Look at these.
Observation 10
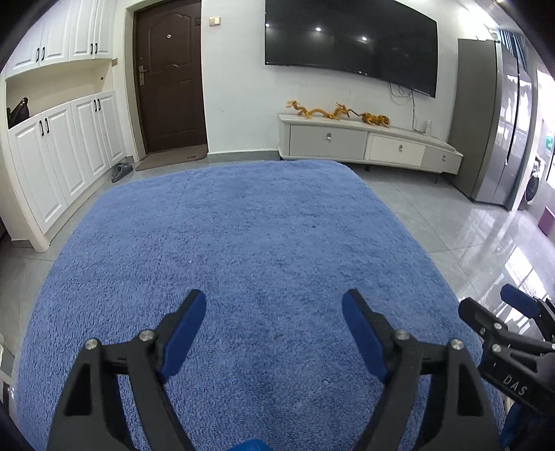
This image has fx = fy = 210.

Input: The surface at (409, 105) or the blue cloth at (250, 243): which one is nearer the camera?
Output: Looking at the surface at (409, 105) and the blue cloth at (250, 243), what sits nearer the lens is the blue cloth at (250, 243).
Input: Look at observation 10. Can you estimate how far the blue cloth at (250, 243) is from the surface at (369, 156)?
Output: As the crow flies, the surface at (369, 156) to the blue cloth at (250, 243) is 59 inches.
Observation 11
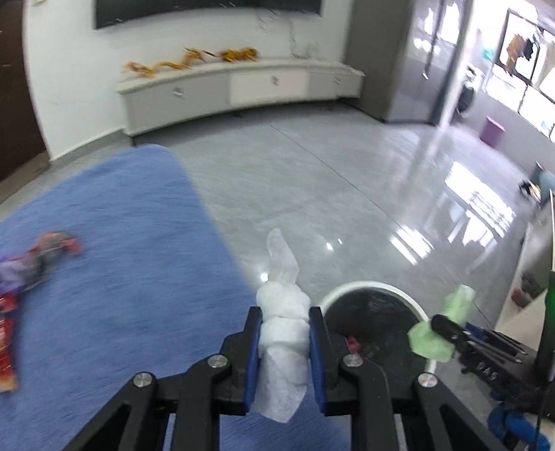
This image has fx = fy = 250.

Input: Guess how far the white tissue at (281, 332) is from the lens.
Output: The scene depth at the white tissue at (281, 332) is 4 inches.
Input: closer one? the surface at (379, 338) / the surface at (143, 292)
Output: Of the two, the surface at (379, 338) and the surface at (143, 292), the one nearest the camera is the surface at (143, 292).
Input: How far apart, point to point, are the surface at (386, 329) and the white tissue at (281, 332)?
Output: The surface at (386, 329) and the white tissue at (281, 332) are 19 inches apart.
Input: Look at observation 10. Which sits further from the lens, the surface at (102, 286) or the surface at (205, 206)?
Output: Ranking the surface at (205, 206) and the surface at (102, 286) by depth, the farther comes out as the surface at (205, 206).
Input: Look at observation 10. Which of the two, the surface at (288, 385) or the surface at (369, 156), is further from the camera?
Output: Looking at the surface at (288, 385) and the surface at (369, 156), the one further back is the surface at (369, 156).
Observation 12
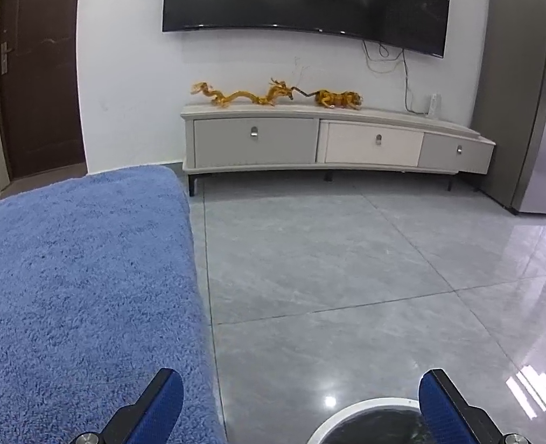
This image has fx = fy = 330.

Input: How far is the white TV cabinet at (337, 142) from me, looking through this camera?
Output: The camera sees the white TV cabinet at (337, 142) at a depth of 62 inches.
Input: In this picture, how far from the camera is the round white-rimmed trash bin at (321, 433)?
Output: The picture puts the round white-rimmed trash bin at (321, 433) at a depth of 12 inches.
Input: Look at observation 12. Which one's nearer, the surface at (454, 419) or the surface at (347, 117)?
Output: Depth-wise, of the surface at (454, 419) and the surface at (347, 117), the nearer is the surface at (454, 419).
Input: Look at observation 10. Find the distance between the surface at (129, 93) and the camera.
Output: The z-distance from the camera to the surface at (129, 93) is 59 inches.
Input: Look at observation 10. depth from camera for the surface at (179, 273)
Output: From the lens, the surface at (179, 273) is about 8 inches away.
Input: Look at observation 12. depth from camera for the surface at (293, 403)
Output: The surface at (293, 403) sits 24 inches from the camera.
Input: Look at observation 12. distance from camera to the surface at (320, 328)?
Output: From where the picture was taken, the surface at (320, 328) is about 32 inches away.
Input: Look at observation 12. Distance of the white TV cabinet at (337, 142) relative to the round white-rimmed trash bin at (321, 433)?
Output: Between the round white-rimmed trash bin at (321, 433) and the white TV cabinet at (337, 142), the distance is 56 inches.
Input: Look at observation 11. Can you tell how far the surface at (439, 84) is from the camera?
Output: The picture puts the surface at (439, 84) at a depth of 70 inches.
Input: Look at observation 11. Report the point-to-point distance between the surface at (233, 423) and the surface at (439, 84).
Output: The estimated distance from the surface at (439, 84) to the surface at (233, 423) is 109 inches.
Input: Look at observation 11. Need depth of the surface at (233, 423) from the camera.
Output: As far as I can tell, the surface at (233, 423) is 5 inches from the camera.
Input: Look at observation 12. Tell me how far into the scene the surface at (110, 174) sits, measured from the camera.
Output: The camera sees the surface at (110, 174) at a depth of 19 inches.
